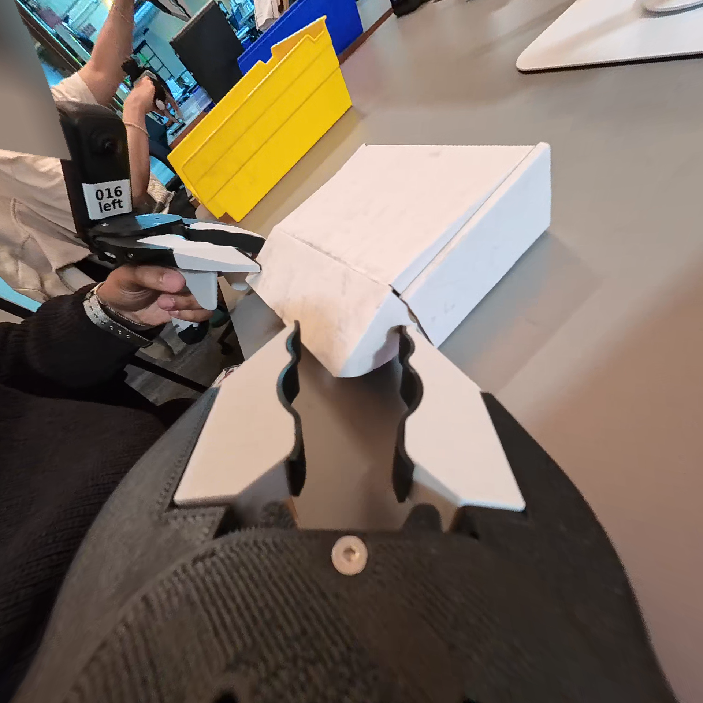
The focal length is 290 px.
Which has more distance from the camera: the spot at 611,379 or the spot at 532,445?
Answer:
The spot at 611,379.
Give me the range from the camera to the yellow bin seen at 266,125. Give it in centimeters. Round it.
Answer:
42 cm.
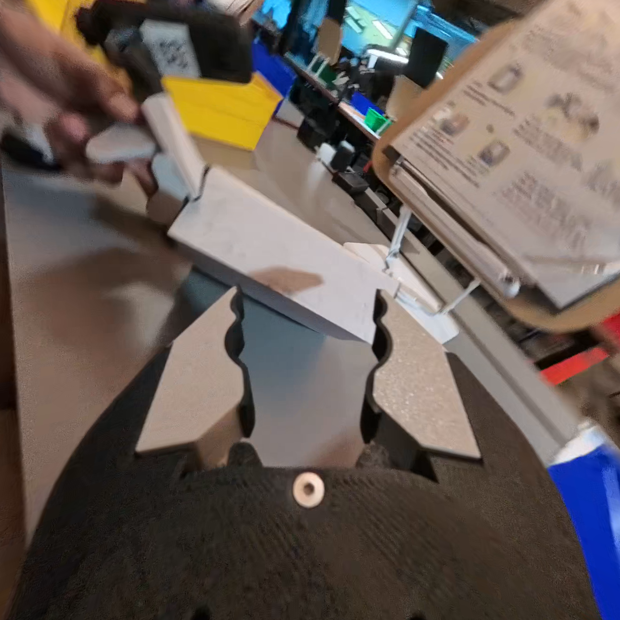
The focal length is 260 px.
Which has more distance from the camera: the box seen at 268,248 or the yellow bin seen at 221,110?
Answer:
The yellow bin.
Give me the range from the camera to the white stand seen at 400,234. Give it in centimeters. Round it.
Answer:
44 cm.
